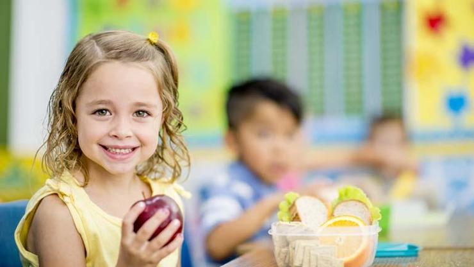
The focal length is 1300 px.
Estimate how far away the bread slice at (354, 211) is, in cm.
158.4
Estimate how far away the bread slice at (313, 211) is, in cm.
159.0
